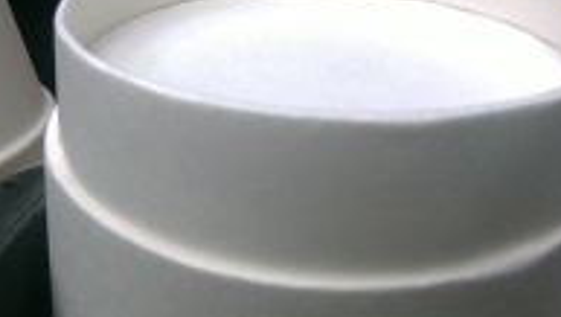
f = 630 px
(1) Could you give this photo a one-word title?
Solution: Cups
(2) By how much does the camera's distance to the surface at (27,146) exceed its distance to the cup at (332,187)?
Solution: 0.15 meters
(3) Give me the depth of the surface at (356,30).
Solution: 0.09 meters
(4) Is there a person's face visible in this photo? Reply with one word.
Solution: No
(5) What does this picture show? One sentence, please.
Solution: It is a blurry close-up of plain white cups that look stacked one inside another, with part of another pale object and something dark at the left edge.
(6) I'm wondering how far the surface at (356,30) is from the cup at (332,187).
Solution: 0.04 meters
